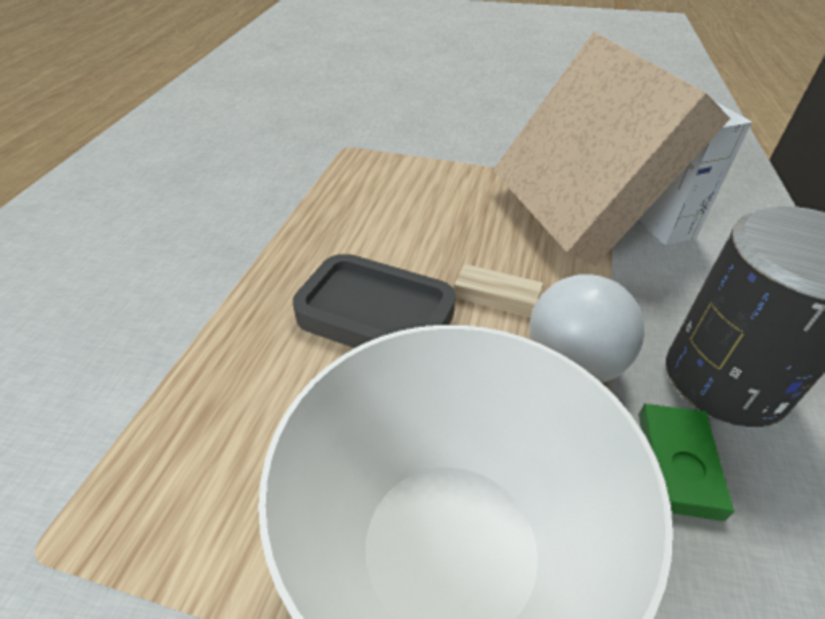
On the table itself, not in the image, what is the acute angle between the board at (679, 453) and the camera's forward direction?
around 9 deg

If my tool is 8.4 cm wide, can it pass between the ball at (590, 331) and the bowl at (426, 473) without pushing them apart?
no

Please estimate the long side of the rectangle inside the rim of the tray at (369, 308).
around 8.7 cm

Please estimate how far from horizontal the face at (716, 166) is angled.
around 90 deg

